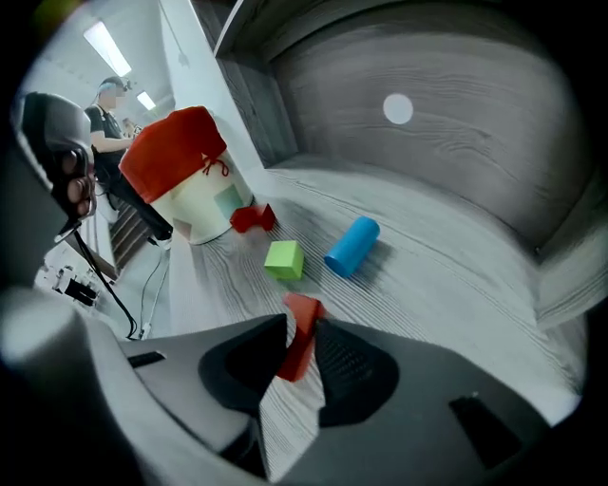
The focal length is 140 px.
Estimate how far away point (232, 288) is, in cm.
16.5
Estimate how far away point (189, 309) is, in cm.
15.8
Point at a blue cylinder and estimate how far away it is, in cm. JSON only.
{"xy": [349, 252], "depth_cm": 12.5}
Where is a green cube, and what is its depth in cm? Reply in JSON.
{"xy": [283, 264], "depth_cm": 13.1}
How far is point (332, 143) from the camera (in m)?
0.302
